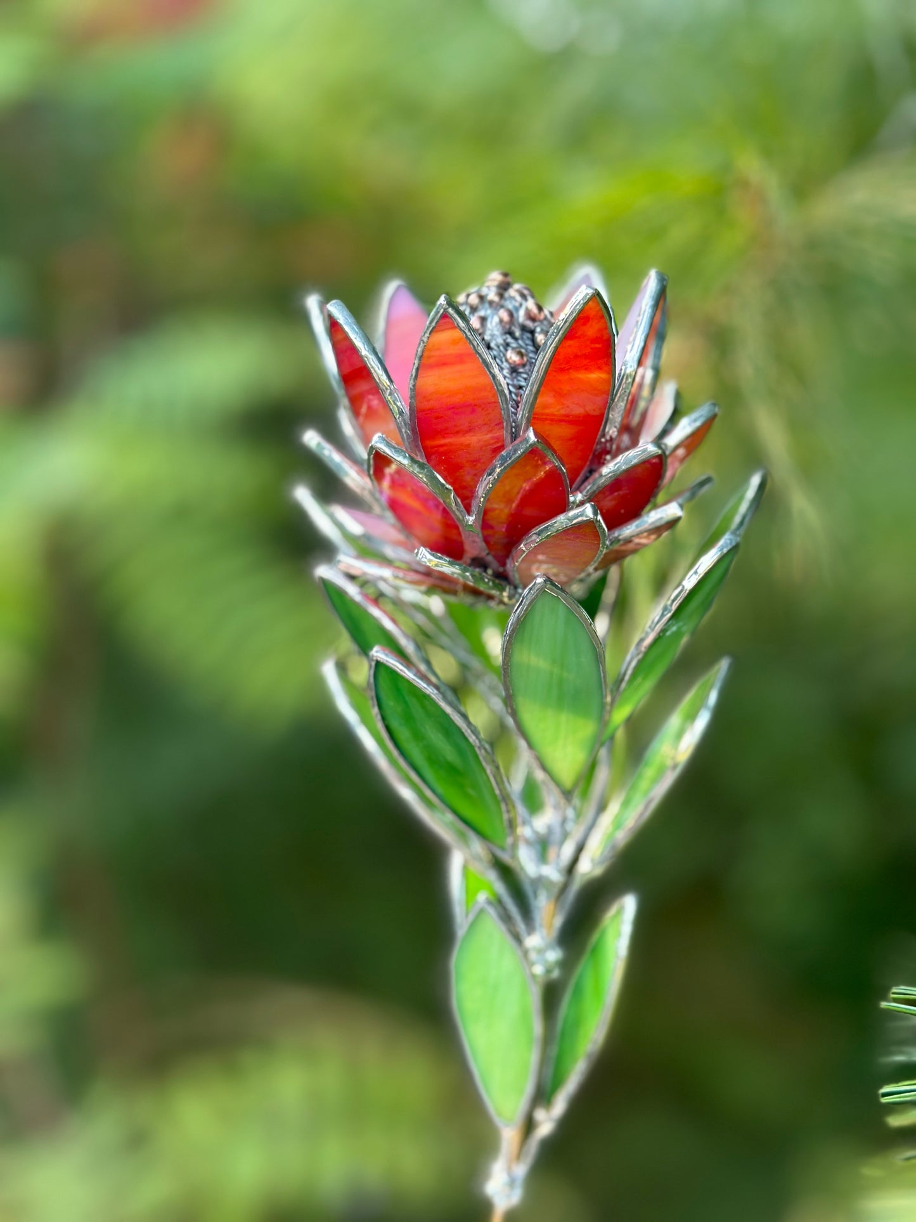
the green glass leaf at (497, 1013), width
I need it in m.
0.020 meters
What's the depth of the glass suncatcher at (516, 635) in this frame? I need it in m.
0.376 meters
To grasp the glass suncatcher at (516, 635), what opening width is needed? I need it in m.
0.091 meters
